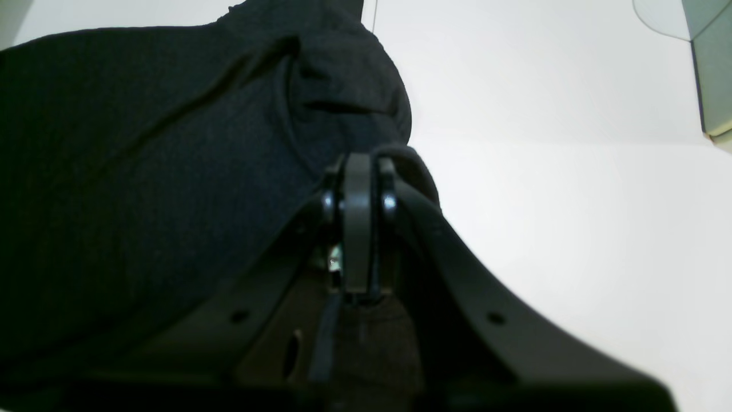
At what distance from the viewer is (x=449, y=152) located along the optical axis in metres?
0.280

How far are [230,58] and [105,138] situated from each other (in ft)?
0.457

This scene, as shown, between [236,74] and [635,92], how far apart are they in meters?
0.369

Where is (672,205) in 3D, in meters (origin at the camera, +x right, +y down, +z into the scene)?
(0.257, -0.001, 0.260)

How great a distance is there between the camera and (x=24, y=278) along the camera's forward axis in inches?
10.41

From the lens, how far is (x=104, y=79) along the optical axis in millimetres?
312

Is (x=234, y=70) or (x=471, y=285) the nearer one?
(x=471, y=285)

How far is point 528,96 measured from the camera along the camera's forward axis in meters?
0.288

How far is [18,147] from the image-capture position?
0.977ft

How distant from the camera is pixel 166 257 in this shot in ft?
0.868

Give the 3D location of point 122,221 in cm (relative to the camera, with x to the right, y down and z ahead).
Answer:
(-21.2, 1.3, 27.1)

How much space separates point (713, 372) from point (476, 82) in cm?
29.5

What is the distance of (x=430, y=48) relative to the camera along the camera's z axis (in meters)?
0.305

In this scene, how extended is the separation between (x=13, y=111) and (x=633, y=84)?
0.602 metres

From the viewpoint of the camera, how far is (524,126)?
0.927 ft

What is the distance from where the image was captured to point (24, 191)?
0.285m

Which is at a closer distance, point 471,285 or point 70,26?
point 471,285

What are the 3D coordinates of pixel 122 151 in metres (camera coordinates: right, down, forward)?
(-0.222, -0.049, 0.282)

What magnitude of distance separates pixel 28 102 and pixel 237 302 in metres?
0.422

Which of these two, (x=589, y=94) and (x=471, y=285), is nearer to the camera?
(x=471, y=285)

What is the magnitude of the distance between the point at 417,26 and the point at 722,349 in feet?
1.221
